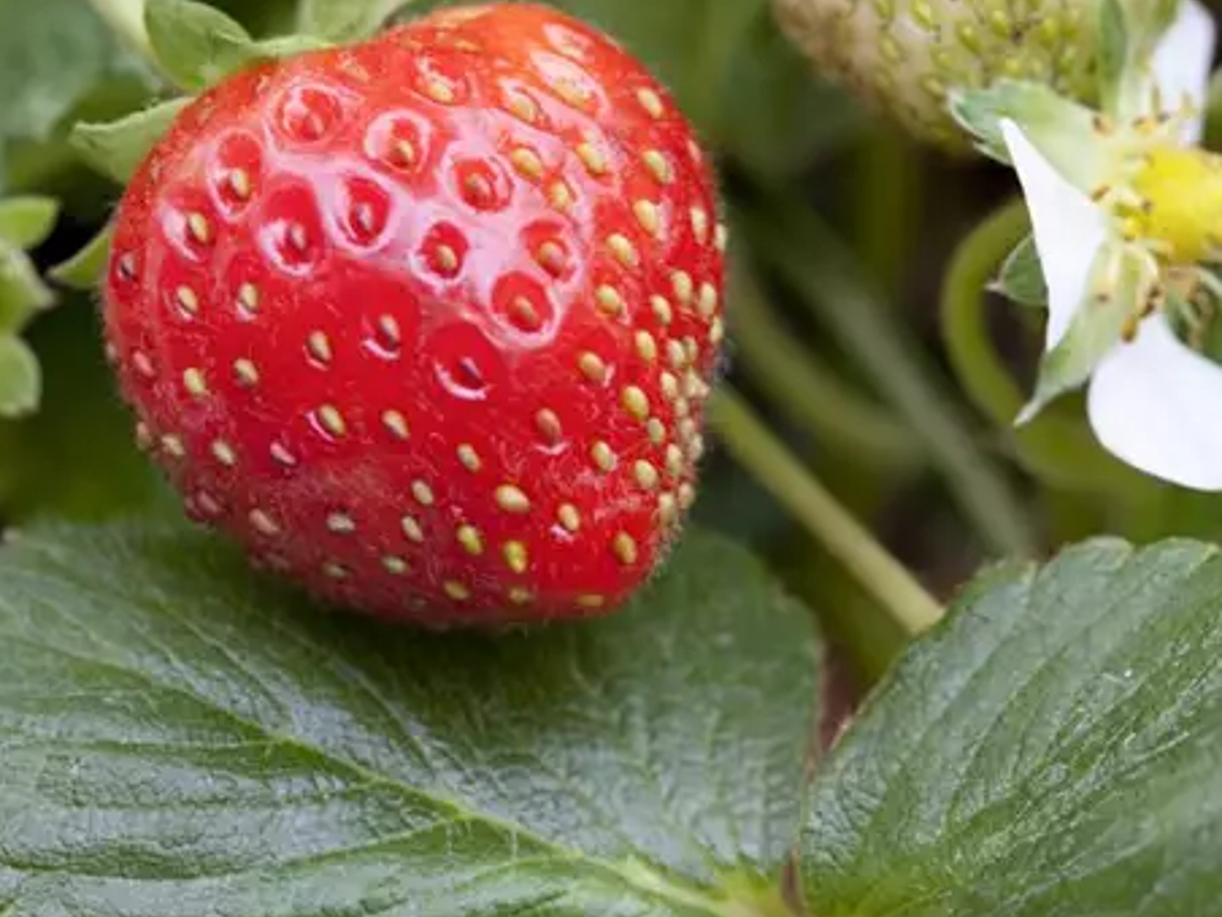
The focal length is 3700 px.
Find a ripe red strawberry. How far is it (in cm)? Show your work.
Location: (431, 317)
Edge pixels: (177, 123), (685, 507)
Span in the image = sqrt((685 - 177)**2 + (507 - 123)**2) = 637 px
True span ~ 3.2 cm
Depth = focal length * true span / span in the image = 3700 * 3.2 / 637 = 18.6 cm
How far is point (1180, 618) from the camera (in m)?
0.184
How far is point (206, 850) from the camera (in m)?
0.186
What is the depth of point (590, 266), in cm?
18.4
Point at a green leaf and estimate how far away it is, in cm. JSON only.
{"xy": [333, 772], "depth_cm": 19.0}
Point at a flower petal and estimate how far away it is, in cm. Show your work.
Location: (1058, 228)
Edge pixels: (1009, 120), (1066, 331)
Span in the image = sqrt((1066 - 1009)**2 + (331 - 120)**2) = 219 px
True span ~ 1.1 cm
Depth = focal length * true span / span in the image = 3700 * 1.1 / 219 = 18.6 cm
